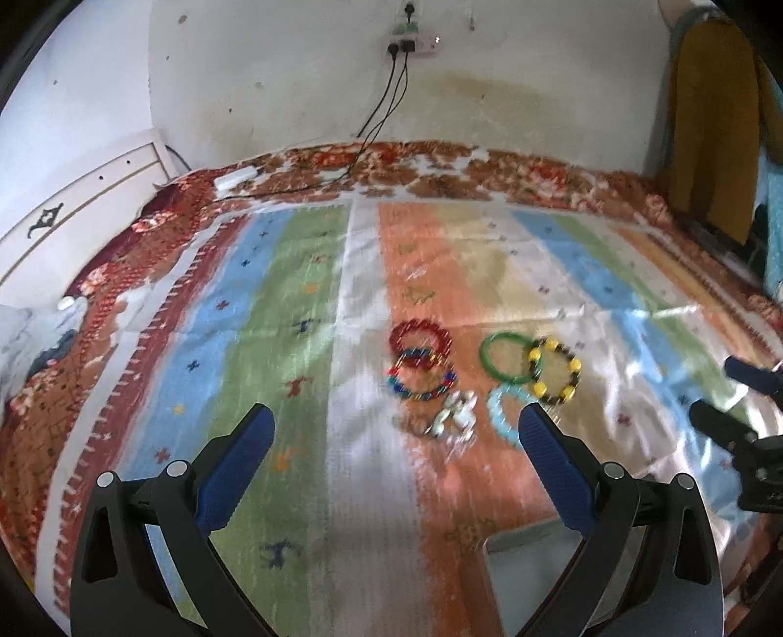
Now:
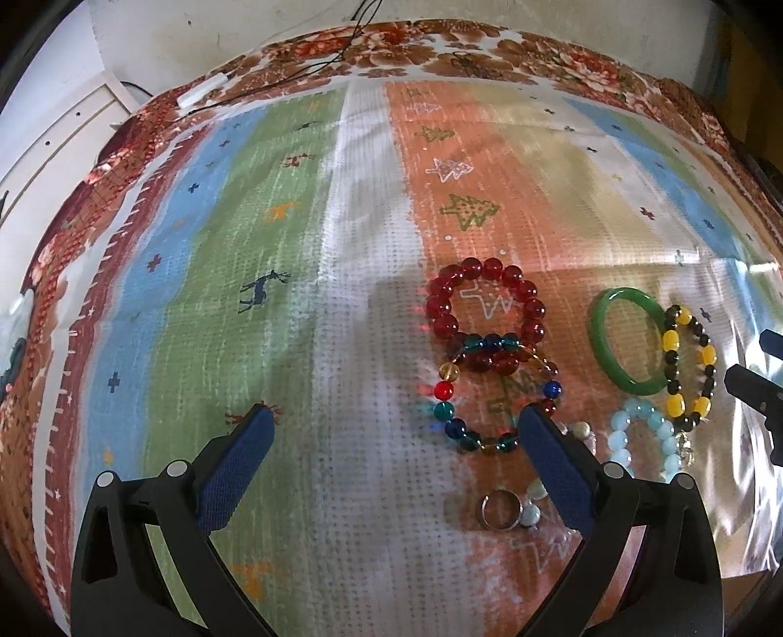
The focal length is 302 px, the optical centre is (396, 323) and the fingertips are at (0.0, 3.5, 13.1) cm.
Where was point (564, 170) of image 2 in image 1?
[486, 268]
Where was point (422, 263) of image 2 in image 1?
[389, 321]
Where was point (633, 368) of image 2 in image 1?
[508, 370]
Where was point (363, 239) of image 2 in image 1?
[359, 307]
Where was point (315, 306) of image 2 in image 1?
[333, 336]
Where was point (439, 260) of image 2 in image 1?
[398, 320]
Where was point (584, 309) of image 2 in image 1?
[478, 343]
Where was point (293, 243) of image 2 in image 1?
[322, 305]
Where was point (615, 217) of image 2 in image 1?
[513, 295]
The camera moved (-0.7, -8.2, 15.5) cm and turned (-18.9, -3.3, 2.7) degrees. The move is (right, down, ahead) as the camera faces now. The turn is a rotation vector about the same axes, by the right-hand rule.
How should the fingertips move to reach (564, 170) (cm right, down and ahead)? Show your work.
In image 1: (486, 268)
Lens distortion: too large to triangulate
Depth ≈ 23.2 cm
Right of the camera ≈ 16.2 cm
Down from the camera ≈ -14.9 cm
From the fingertips = (right, down, depth) − fingertips = (16.2, -14.9, 23.2) − (0.0, 3.5, 13.1) = (16.2, -18.4, 10.1) cm
Between the fingers? no
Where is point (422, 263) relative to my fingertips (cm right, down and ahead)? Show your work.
In image 1: (389, 321)
Lens distortion: small
Corrected for the turn = (389, 321) rotated by (18.9, 3.3, -2.7) degrees = (404, 217)
Parallax in y = 217 − 263 = -46 px
Pixels from centre = 217 − 323 = -106 px
Depth = (focal length × move down − pixels from centre × move ahead) / parallax = (302 × (-8.2) − (-106) × 15.5) / (-46) = (-2476.4 − (-1643)) / (-46) = -833.4 / (-46) = 18.1 cm
Right of the camera = (x − centre x) × depth / focal length = (422 − 396) × 18.1 / 302 = 1.6 cm
Down from the camera = (y − centre y) × depth / focal length = (263 − 323) × 18.1 / 302 = -3.6 cm
From the fingertips = (right, down, depth) − fingertips = (1.6, -3.6, 18.1) − (0.0, 3.5, 13.1) = (1.6, -7.1, 5.0) cm
Between the fingers? no
